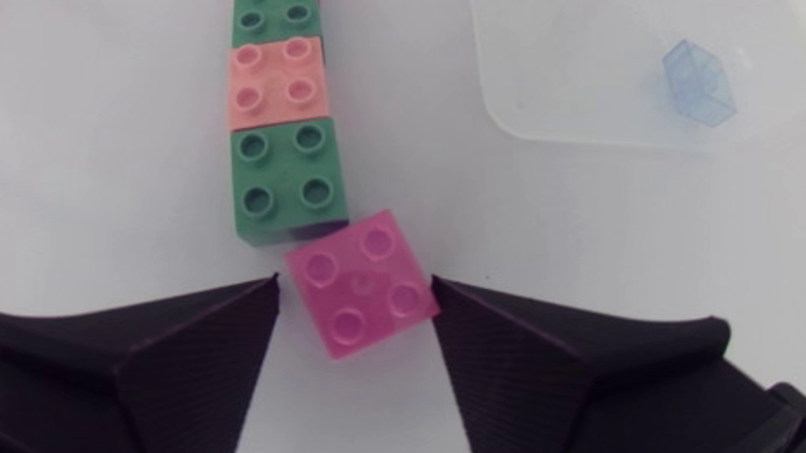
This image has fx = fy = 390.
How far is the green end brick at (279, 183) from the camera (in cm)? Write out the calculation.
Actual size ≈ 3.0 cm
Endpoints: (234, 190), (340, 174)
Size in the image = √((340 - 234)² + (190 - 174)²) = 107 px
Distance = focal length · actual size / size in the image = 390 · 3.0 / 107 = 10.9 cm
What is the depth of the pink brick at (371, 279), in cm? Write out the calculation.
Actual size ≈ 3.4 cm
Endpoints: (309, 308), (414, 260)
Size in the image = √((414 - 309)² + (308 - 260)²) = 115 px
Distance = focal length · actual size / size in the image = 390 · 3.4 / 115 = 11.5 cm
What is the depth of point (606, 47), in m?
0.151
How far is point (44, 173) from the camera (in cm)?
12.7
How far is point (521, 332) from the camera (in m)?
0.062
